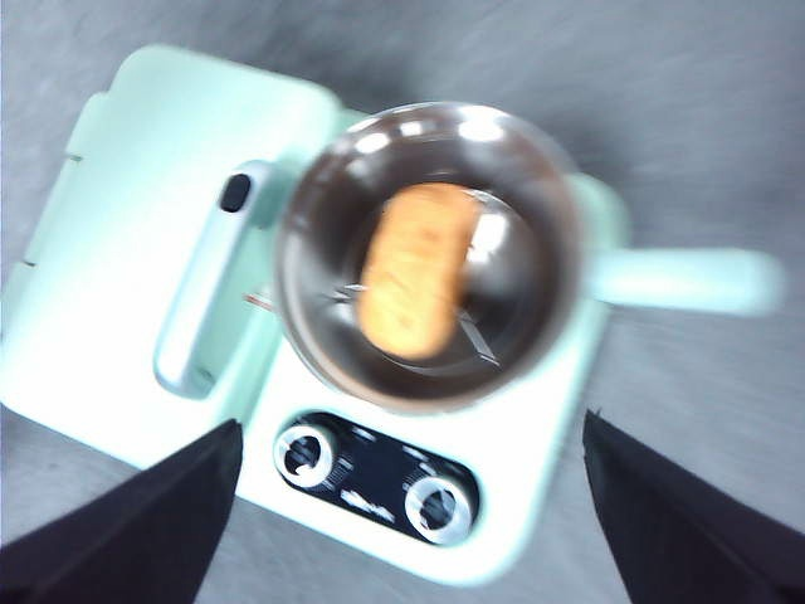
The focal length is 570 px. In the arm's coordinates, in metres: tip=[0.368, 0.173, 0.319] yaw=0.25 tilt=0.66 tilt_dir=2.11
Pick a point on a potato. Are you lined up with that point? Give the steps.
Potato: at (411, 277)
Where the gripper would land if lowered vertically: (491, 445)
Error right in the picture ≈ -0.030 m
Error up in the picture ≈ 0.079 m
Picture right, in the arm's axes = (cos(yaw), sin(yaw)) = (cos(0.25), sin(0.25)) = (0.969, 0.247)
Picture up, in the arm's axes = (-sin(yaw), cos(yaw)) = (-0.247, 0.969)
Move = error right · picture right + error up · picture up = -0.030 · (0.969, 0.247) + 0.079 · (-0.247, 0.969) = (-0.049, 0.069) m
Target = tip + move = (0.368, 0.173) + (-0.049, 0.069) = (0.319, 0.242) m
Distance to move = √((-0.049)² + 0.069²) = 0.085 m
Lined up (within 0.02 m)? 0.085 ≥ 0.02, so no
